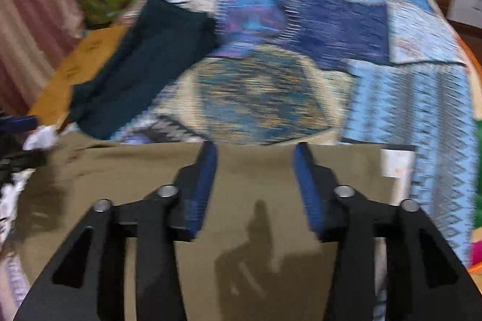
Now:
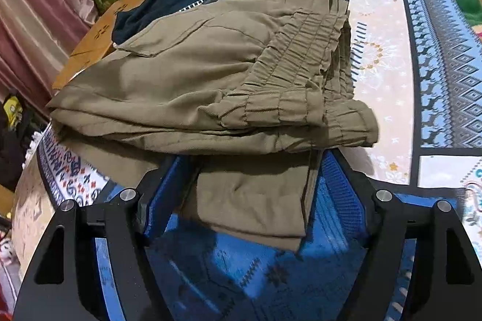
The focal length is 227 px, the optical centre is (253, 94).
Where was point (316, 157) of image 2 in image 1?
out of view
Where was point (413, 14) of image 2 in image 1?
hidden
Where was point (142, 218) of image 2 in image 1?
on the gripper
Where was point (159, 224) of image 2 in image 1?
on the gripper
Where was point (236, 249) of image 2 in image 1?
out of view
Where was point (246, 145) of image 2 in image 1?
out of view
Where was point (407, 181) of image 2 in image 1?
out of view
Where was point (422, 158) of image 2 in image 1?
out of view
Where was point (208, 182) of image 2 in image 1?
out of view
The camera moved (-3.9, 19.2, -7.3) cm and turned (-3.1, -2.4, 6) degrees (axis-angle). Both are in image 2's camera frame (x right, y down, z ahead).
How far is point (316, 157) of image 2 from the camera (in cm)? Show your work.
Match in image 1: out of view, so can't triangulate
Depth ~ 12.0 cm
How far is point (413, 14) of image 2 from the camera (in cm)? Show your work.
Match in image 1: hidden, so can't triangulate
Depth ~ 22.7 cm
